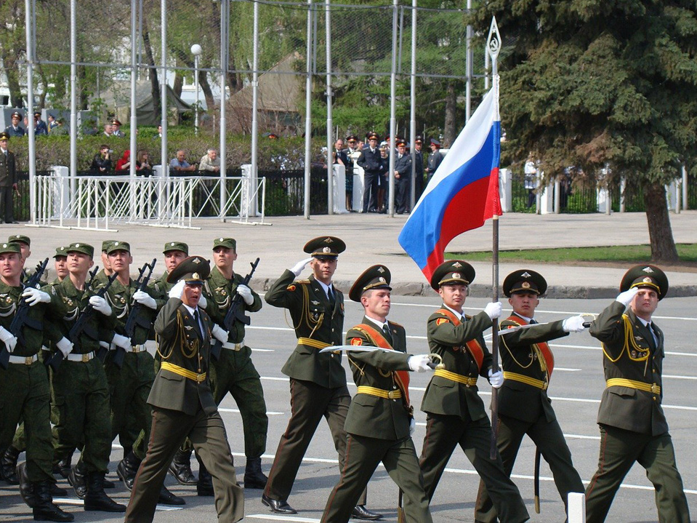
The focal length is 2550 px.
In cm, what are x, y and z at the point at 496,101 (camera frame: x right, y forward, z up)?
(98, 1699, 106)

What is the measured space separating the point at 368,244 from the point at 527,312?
34.8m

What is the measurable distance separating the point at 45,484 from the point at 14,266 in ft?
4.99

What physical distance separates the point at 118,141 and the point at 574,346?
38532mm

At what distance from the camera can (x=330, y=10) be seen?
61625mm

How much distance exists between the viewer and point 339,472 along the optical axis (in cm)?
1841

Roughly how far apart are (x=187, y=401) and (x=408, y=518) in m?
1.85

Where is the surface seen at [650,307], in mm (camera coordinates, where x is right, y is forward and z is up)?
(1767, 14947, -268)

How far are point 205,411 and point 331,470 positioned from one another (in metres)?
3.56

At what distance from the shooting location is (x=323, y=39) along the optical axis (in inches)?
2463

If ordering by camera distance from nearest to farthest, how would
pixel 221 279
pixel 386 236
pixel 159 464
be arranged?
1. pixel 159 464
2. pixel 221 279
3. pixel 386 236

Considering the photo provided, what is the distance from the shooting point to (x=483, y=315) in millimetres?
14641

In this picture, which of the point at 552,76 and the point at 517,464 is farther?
the point at 552,76

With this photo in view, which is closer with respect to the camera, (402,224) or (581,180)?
(581,180)

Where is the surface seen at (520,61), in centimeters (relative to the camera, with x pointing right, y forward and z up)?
(325, 4828, 378)

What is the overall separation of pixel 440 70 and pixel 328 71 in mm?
4687

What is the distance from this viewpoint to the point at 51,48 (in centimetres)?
5665

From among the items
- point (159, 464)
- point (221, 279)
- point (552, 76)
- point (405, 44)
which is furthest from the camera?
point (405, 44)

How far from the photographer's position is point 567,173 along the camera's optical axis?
156ft

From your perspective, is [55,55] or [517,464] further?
[55,55]

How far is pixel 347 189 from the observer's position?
7169cm

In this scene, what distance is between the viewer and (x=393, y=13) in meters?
63.3

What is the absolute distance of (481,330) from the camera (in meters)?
14.5
